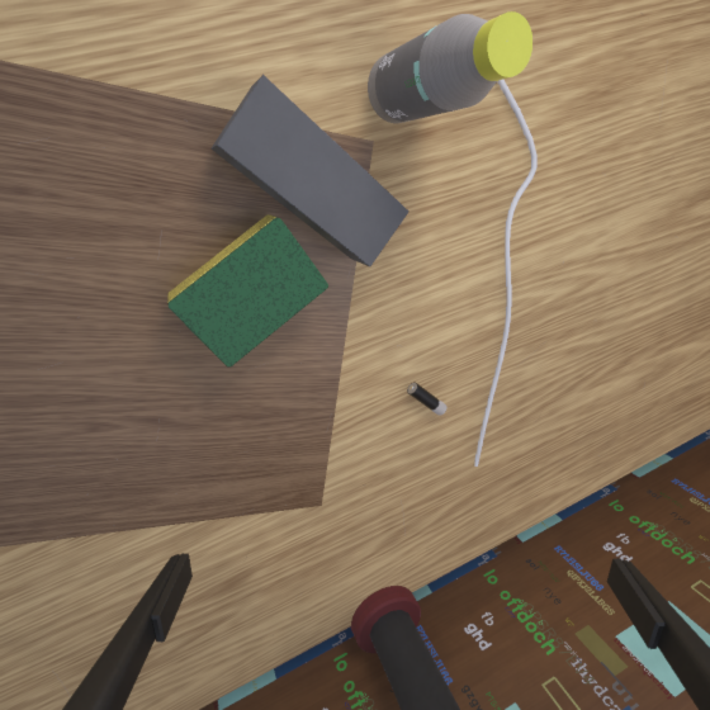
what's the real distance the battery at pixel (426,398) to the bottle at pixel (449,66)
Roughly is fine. roughly 30cm
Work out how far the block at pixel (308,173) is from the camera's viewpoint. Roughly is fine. It's roughly 32cm from the lens.
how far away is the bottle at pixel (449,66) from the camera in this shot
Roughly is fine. Close to 27cm.
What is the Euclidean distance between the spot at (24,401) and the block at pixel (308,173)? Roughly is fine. Roughly 27cm.
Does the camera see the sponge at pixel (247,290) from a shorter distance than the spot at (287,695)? yes
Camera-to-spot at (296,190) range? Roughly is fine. Around 32cm.
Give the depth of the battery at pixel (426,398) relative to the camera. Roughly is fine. Looks like 47cm.
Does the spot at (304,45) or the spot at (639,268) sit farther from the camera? I think the spot at (639,268).
